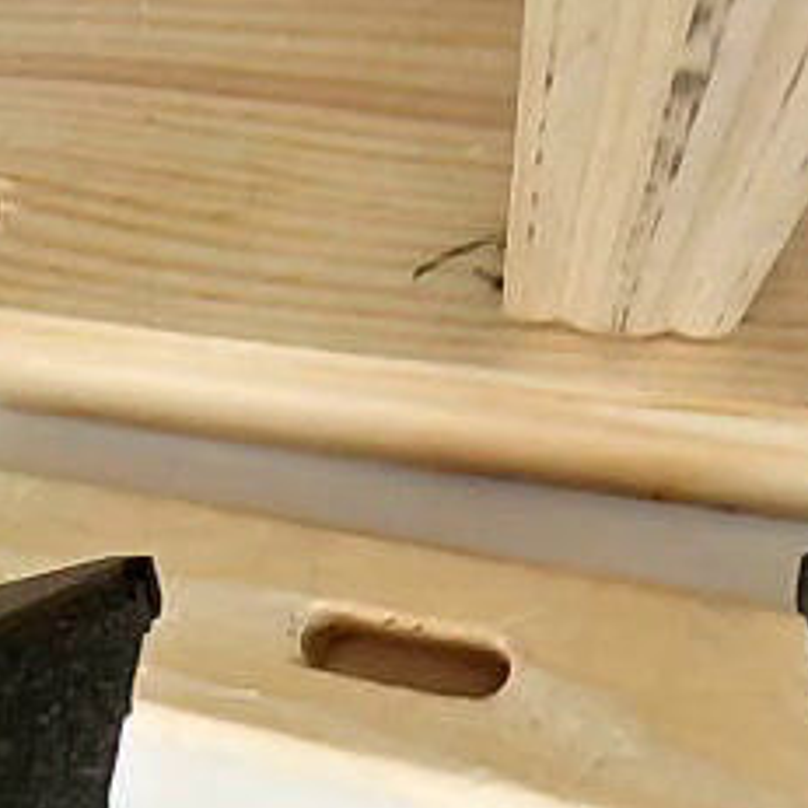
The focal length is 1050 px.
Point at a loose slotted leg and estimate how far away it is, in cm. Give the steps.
Location: (414, 659)
Endpoints: (303, 764), (351, 531)
Apparent span = √((351 - 303)² + (764 - 531)²) = 238 px
True span ≈ 3.6 cm
Depth = focal length × true span / apparent span = 1050 × 3.6 / 238 = 15.9 cm
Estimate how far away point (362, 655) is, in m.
0.160
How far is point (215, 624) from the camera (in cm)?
16.2
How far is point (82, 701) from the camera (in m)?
0.086
